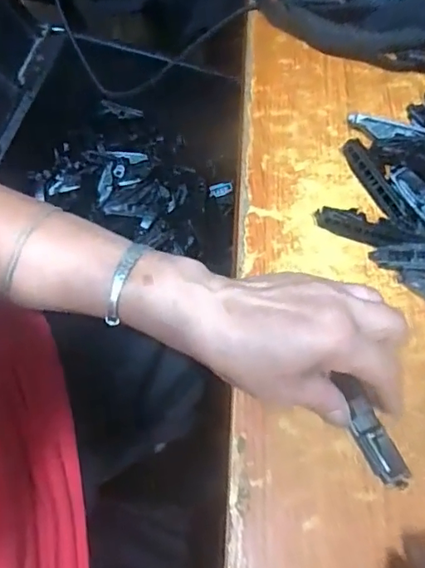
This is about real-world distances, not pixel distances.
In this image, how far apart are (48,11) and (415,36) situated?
0.670 metres

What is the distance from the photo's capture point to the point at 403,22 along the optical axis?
452mm

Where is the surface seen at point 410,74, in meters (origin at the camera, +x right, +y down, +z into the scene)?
(0.182, -0.195, 0.469)

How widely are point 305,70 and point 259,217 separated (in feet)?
0.527

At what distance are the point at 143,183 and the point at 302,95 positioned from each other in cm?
42.8

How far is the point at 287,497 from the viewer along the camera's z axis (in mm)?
339

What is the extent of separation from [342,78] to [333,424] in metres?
0.298

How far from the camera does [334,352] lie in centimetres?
30.0

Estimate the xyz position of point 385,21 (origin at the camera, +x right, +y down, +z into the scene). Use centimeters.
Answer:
(15.7, -24.0, 45.3)

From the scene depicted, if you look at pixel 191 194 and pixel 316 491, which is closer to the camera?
pixel 316 491

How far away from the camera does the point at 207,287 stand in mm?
309

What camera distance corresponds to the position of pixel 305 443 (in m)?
0.351

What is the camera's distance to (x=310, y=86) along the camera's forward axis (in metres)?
0.449

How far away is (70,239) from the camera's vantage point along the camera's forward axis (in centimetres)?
31.4

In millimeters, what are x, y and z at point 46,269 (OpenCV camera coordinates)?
(-103, -10, 312)

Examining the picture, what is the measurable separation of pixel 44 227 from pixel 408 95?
1.140 ft

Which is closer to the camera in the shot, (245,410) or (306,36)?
(245,410)

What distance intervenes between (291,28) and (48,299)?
33.7 centimetres

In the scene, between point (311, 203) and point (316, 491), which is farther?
point (311, 203)

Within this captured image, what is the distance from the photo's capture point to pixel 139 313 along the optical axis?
30.5 centimetres

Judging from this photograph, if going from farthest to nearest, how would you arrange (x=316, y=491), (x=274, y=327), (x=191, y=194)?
(x=191, y=194)
(x=316, y=491)
(x=274, y=327)

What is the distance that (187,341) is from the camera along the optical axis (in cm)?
30.7

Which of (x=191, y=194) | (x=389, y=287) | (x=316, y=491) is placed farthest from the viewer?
(x=191, y=194)
